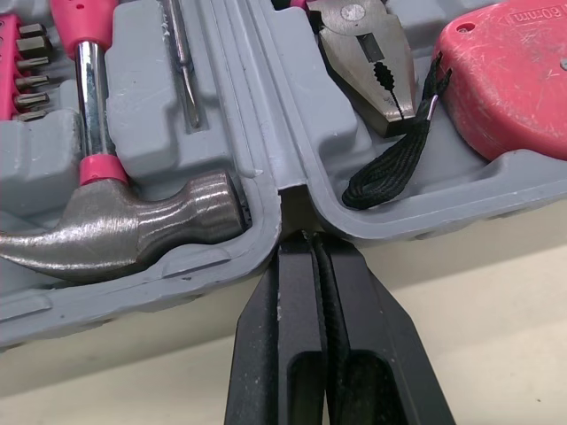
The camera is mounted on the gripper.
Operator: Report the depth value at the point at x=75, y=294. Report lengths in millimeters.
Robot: Around 80 mm
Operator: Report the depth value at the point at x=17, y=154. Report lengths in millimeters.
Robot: Around 98 mm
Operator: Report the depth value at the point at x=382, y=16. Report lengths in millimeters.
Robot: Around 112 mm
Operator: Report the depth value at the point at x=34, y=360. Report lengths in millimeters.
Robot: Around 95 mm
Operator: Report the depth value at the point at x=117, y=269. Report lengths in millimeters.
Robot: Around 84 mm
